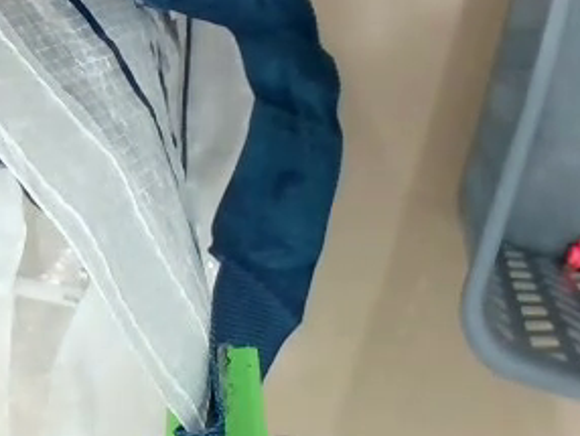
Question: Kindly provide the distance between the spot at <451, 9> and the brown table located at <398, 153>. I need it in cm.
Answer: 7.0 centimeters

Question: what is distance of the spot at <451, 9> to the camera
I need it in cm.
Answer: 31.7 centimeters

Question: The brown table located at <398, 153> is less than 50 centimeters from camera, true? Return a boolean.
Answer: true

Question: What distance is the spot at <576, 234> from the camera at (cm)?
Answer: 32.8 centimeters

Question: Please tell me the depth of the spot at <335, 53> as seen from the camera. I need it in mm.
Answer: 326 millimeters

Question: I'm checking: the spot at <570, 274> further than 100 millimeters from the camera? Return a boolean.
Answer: true

